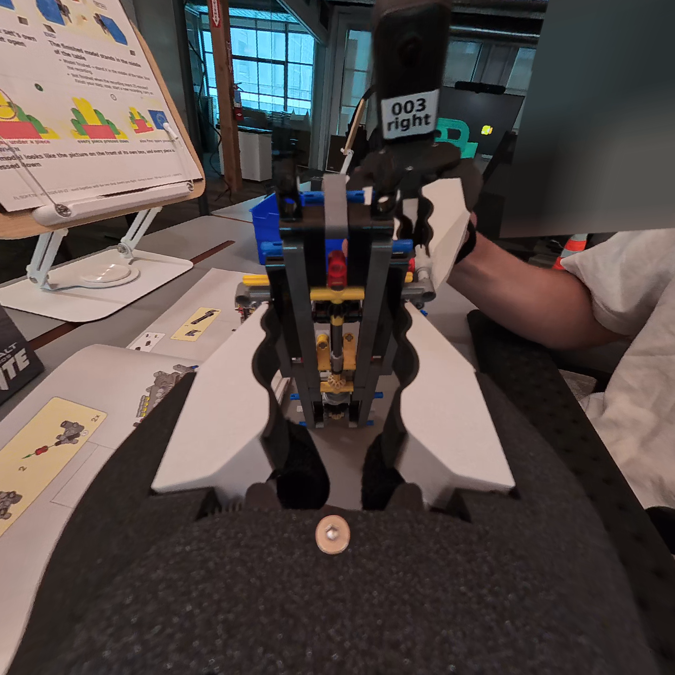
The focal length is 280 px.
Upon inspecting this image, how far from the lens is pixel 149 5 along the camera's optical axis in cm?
372.4

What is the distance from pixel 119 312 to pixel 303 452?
0.334m

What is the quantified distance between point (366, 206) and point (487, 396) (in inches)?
2.98

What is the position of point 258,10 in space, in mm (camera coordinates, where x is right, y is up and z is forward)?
(-1269, 5242, 4533)

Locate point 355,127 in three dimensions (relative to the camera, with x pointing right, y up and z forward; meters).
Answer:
(0.085, 1.005, 1.353)

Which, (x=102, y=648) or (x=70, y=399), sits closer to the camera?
(x=102, y=648)

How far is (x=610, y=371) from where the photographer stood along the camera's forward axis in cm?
43.5

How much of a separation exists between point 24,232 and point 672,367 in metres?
0.641

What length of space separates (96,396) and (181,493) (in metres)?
0.255

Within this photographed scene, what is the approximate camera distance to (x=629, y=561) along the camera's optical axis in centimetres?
19.1

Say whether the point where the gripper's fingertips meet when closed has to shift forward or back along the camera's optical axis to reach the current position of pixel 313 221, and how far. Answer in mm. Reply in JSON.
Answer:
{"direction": "back", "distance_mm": 54}

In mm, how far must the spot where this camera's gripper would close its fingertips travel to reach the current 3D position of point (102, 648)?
131

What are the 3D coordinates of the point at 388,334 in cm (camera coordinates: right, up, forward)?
(2.5, 0.1, 14.0)

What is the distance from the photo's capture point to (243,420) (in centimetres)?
7.6

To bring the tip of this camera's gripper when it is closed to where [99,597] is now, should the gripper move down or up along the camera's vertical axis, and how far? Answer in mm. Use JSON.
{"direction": "down", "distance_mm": 56}

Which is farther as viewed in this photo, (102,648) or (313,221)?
(313,221)

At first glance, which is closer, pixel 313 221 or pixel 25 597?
pixel 313 221

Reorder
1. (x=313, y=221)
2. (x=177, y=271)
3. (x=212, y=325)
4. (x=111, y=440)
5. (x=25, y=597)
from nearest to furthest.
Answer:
1. (x=313, y=221)
2. (x=25, y=597)
3. (x=111, y=440)
4. (x=212, y=325)
5. (x=177, y=271)

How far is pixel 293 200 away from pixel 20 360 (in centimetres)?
33.4

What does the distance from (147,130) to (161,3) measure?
5901 mm

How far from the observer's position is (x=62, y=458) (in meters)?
0.212

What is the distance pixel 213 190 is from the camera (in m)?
3.970

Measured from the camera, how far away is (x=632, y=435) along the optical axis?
0.939ft

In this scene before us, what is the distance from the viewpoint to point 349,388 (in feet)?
0.575

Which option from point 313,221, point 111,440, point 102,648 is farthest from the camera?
point 111,440

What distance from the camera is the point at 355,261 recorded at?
10.8 cm

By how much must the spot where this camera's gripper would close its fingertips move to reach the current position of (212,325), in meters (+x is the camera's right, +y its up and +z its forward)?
(-0.167, 0.002, 0.225)
